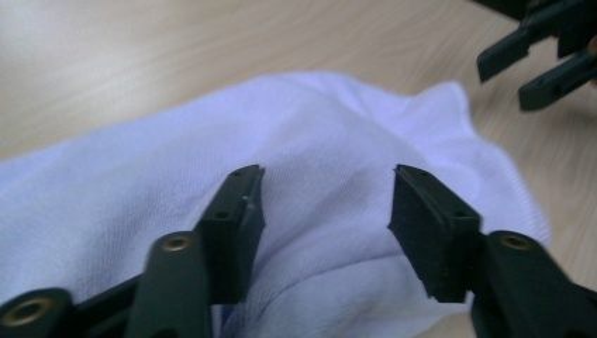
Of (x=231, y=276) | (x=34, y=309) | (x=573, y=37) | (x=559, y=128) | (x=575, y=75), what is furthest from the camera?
(x=559, y=128)

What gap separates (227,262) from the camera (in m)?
0.074

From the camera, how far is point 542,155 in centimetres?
24.8

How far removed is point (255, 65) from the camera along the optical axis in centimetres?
25.9

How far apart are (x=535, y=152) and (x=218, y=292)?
0.280m

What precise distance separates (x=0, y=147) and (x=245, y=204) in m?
0.178

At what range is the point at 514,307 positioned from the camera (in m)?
0.052

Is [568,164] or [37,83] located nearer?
[37,83]

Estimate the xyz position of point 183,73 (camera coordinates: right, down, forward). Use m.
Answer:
(-0.089, -0.074, 0.236)

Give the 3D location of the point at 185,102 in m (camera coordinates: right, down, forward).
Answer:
(-0.081, -0.048, 0.217)

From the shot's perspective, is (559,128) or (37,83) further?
(559,128)

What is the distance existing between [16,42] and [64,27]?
0.035 meters

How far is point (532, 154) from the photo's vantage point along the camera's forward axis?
24.8 cm

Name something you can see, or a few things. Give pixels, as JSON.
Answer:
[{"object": "white cloth", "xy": [310, 141]}]

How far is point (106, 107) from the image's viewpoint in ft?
0.662

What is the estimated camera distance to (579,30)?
9.06 inches

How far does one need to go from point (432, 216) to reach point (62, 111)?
8.84 inches

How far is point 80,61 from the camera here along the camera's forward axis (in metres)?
0.226
